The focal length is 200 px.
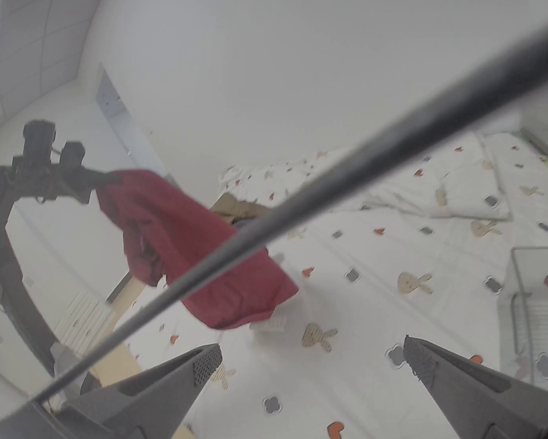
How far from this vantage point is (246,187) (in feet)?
4.41

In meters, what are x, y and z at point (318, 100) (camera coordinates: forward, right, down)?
(1.065, 0.227, -0.674)

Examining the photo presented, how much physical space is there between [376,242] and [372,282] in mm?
139

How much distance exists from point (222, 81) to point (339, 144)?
913 mm

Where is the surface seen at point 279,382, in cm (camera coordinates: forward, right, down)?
(36.0, -0.2, 34.2)

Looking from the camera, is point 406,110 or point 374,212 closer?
point 374,212

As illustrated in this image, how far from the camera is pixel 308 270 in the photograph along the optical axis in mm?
588

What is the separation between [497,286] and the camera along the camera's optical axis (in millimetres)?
248

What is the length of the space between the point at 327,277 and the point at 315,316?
0.12 meters

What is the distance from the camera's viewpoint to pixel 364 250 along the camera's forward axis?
539 millimetres

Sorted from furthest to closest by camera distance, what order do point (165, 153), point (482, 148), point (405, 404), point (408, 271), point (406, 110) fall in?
point (165, 153), point (406, 110), point (482, 148), point (408, 271), point (405, 404)

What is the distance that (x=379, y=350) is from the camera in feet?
1.01

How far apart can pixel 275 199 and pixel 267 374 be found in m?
0.87

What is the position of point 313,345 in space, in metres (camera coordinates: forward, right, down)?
(0.390, 0.079, 0.273)

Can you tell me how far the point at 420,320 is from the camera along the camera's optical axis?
30.5 centimetres

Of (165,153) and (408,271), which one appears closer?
(408,271)

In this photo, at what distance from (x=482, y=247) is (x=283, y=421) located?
0.60m

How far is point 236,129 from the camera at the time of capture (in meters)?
1.50

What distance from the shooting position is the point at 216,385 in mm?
422

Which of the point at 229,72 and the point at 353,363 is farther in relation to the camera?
the point at 229,72

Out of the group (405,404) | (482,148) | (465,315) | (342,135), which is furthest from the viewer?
(342,135)

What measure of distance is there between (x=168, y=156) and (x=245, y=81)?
139.3 centimetres

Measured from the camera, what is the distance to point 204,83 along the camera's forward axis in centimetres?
137.4
